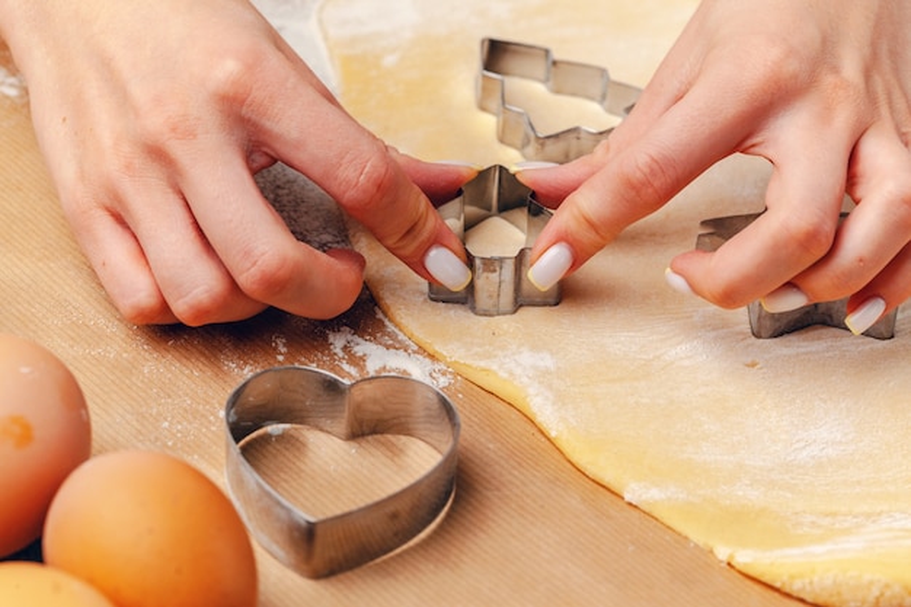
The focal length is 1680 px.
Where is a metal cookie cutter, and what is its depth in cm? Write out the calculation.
Pixel: (339, 422)
Endpoints: (229, 463), (453, 463)
Span in the image = 453 - 229 = 224 px
Real span ≈ 5.8 cm
Depth = focal length · real span / span in the image = 1680 · 5.8 / 224 = 43.5 cm
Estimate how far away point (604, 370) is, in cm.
47.4
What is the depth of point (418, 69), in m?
0.599
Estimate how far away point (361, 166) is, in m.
0.457
